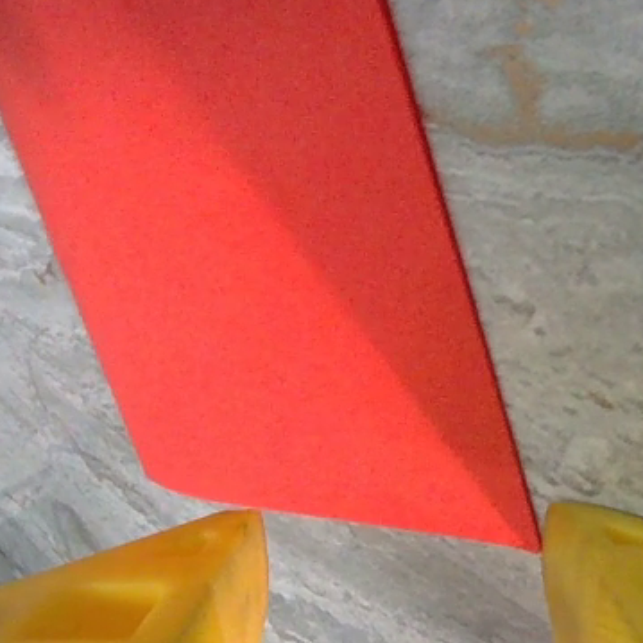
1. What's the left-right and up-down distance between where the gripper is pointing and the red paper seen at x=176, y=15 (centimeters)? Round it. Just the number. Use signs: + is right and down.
[-3, -6]
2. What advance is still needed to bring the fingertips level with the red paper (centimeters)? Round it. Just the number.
4
